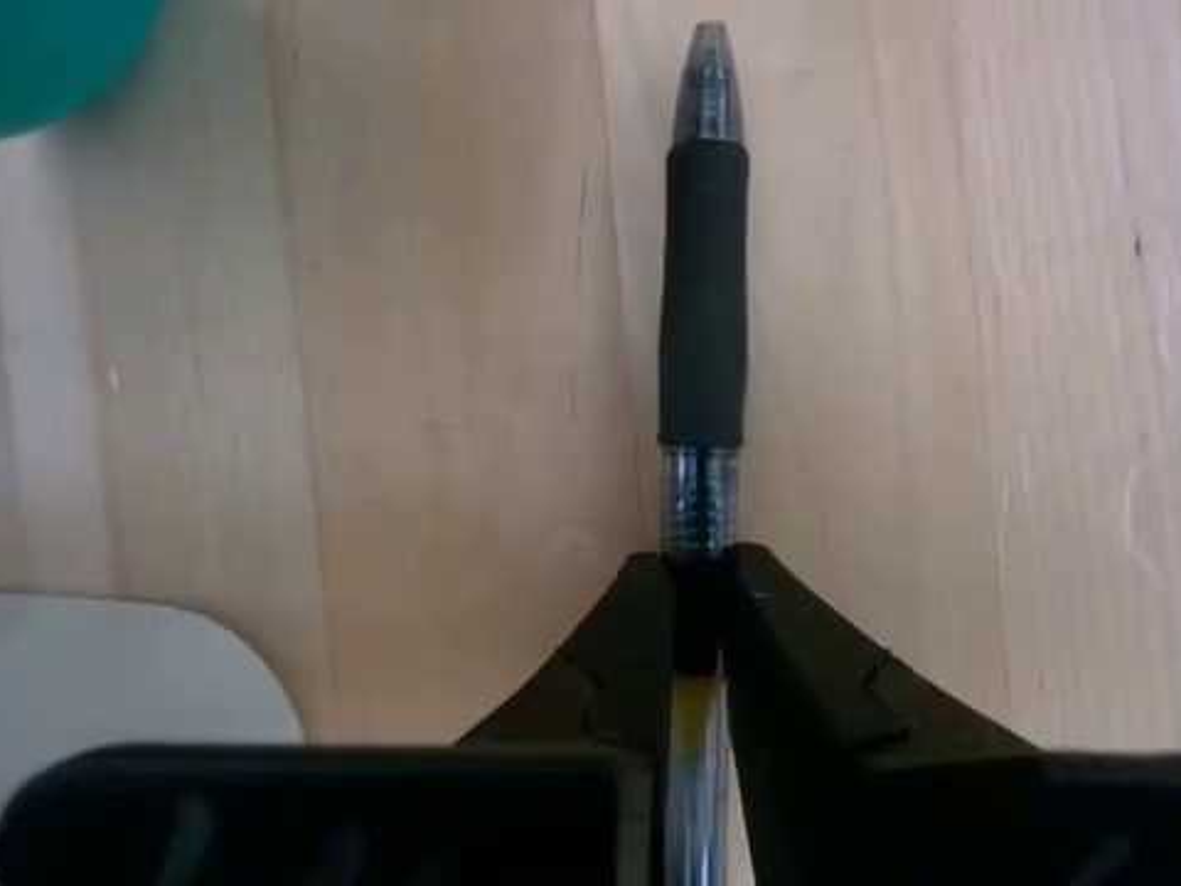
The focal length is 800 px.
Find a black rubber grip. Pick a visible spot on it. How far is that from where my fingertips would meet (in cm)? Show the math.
Where the fingertips would meet: at (698, 590), depth ≈ 11.0 cm
Black rubber grip: at (707, 163), depth ≈ 8.4 cm
Ahead = object depth − fingertip depth = 8.4 − 11.0 = -2.6 cm
Right of the fingertips ≈ -0.1 cm
Down from the fingertips ≈ -5.0 cm
Distance = √(ahead² + right² + down²) = √((-2.6)² + (-0.1)² + (-5.0)²) = 5.6 cm
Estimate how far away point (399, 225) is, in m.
0.086
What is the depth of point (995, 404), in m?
0.087
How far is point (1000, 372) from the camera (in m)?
0.087
